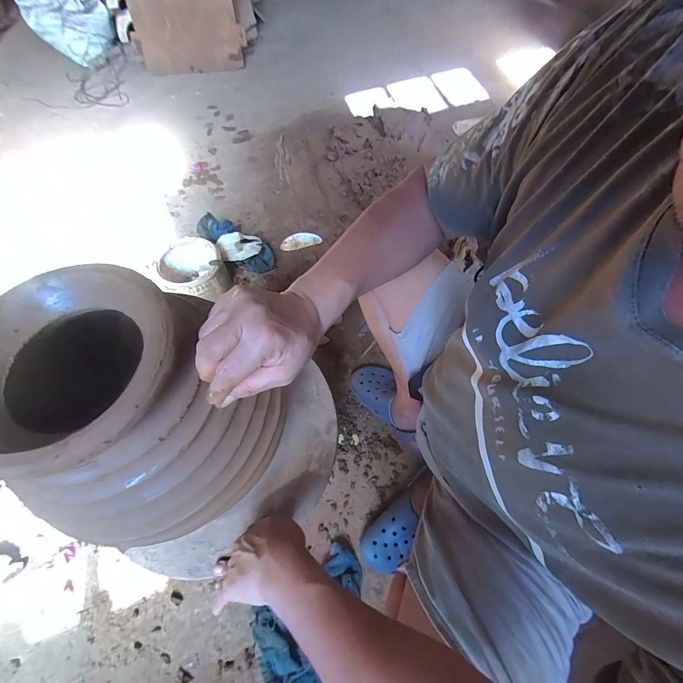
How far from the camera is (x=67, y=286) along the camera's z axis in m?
0.27

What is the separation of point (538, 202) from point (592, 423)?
0.15 metres

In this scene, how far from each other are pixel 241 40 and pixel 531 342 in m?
1.86

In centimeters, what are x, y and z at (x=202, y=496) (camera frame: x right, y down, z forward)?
(-13.8, 15.4, 30.7)

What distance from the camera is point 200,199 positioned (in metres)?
1.15

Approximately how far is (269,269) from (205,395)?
78.3cm

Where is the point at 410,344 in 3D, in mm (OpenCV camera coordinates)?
(125, 6, 562)

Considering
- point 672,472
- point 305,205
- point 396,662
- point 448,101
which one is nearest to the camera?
point 672,472

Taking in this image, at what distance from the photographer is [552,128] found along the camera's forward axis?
0.21 metres

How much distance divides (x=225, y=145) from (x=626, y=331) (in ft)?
4.96

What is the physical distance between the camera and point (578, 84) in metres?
0.20

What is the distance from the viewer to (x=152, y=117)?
4.784ft

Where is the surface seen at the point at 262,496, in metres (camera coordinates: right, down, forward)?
(-0.123, 0.243, 0.484)

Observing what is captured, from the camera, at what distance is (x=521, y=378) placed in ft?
0.78

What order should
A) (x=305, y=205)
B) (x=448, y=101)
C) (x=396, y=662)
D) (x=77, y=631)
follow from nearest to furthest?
(x=396, y=662) < (x=77, y=631) < (x=305, y=205) < (x=448, y=101)

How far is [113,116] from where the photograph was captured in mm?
1436

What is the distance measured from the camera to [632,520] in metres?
0.16

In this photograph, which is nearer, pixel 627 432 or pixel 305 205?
pixel 627 432

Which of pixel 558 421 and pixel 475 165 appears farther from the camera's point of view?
pixel 475 165

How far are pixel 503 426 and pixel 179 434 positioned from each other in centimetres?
27.2

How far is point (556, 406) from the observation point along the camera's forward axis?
197 mm

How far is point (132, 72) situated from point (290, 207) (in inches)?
43.90
